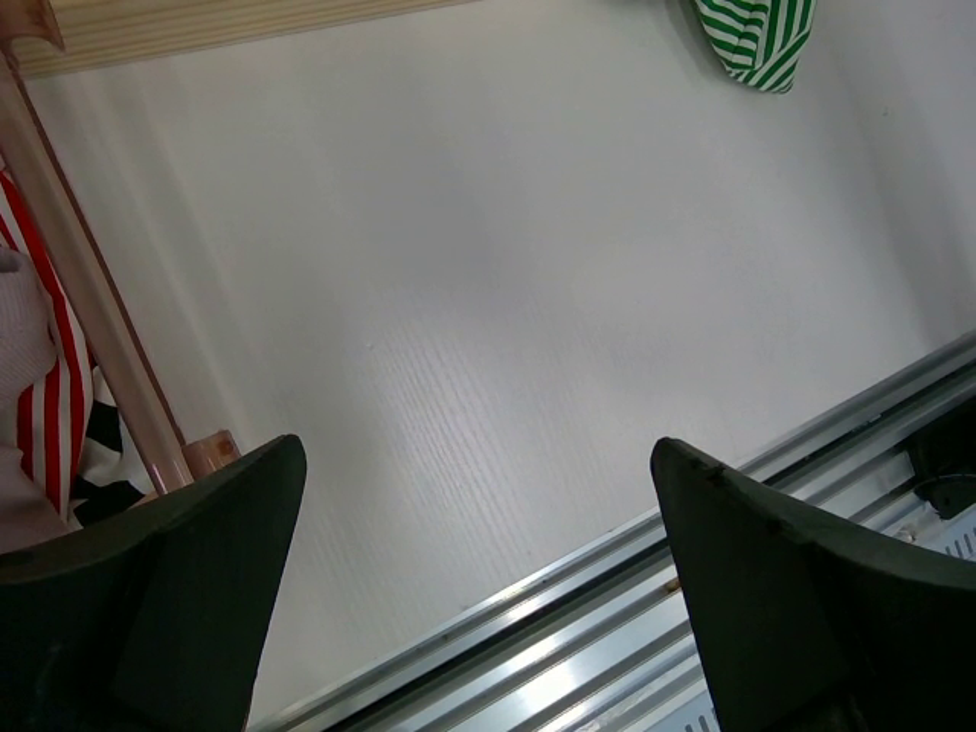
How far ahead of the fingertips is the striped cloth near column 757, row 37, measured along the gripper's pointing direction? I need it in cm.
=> 32.8 cm.
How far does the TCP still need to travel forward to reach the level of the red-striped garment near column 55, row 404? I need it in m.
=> 0.066 m.
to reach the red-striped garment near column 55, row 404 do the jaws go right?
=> No.
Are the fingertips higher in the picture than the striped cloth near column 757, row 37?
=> No.
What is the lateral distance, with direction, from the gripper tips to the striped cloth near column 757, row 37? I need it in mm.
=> Right by 171 mm.
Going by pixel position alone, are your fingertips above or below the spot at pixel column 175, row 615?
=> Above.
